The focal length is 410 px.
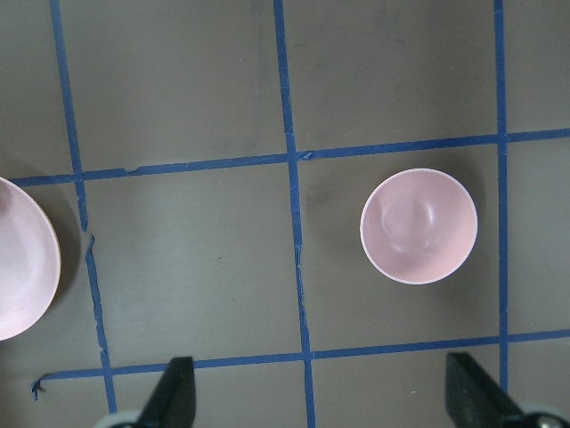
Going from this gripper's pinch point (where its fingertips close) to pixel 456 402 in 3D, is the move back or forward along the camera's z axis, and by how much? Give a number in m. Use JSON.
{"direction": "back", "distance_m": 0.024}

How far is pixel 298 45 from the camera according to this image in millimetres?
448

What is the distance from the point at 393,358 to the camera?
50.1 centimetres

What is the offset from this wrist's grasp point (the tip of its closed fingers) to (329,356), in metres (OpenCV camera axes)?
(0.040, 0.113, 0.340)

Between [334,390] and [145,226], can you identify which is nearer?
[145,226]

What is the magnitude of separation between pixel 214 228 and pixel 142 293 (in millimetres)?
116

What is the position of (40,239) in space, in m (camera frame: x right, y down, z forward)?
(-0.281, 0.027, 0.471)

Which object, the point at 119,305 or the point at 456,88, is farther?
the point at 119,305

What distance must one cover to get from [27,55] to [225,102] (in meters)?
0.222

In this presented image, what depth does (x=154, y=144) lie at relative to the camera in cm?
46.3

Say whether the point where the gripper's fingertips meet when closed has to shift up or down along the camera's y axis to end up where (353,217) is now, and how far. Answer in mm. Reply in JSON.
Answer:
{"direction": "up", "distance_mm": 56}

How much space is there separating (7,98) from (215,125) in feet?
0.760

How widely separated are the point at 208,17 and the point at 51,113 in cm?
20.4

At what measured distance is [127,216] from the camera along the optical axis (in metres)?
0.474

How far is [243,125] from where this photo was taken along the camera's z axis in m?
0.460

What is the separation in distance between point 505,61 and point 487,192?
14.4cm

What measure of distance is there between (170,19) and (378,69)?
0.757ft

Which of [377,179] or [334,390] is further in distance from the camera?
[334,390]

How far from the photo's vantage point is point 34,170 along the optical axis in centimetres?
46.7

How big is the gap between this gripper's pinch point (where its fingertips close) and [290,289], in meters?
0.329

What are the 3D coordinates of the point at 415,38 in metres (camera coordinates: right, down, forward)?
(0.140, -0.191, 0.447)

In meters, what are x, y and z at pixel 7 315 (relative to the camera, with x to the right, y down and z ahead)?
(-0.326, 0.117, 0.481)

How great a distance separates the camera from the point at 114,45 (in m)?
0.448

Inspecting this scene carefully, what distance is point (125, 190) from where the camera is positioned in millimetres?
470

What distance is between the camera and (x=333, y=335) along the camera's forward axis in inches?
19.56
